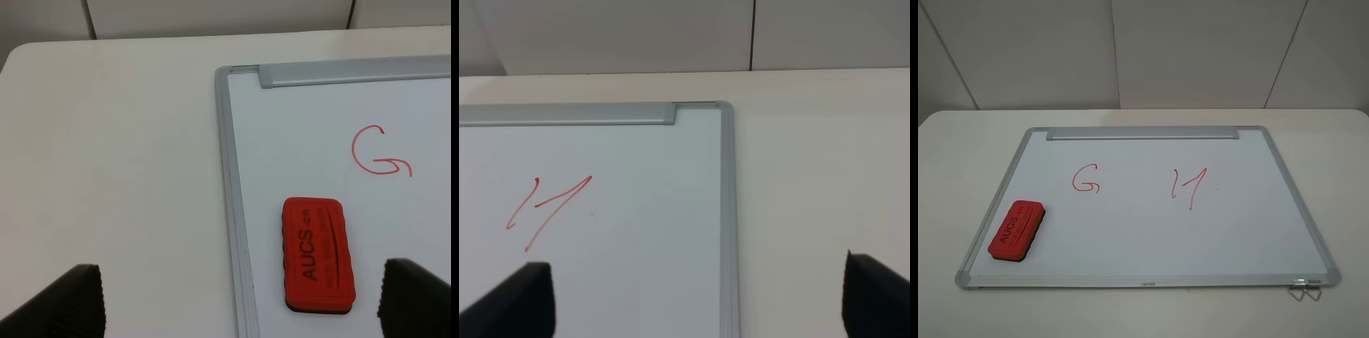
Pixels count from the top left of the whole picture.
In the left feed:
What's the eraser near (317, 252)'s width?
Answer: Approx. 5.7 centimetres.
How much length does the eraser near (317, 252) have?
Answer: Approx. 10.9 centimetres.
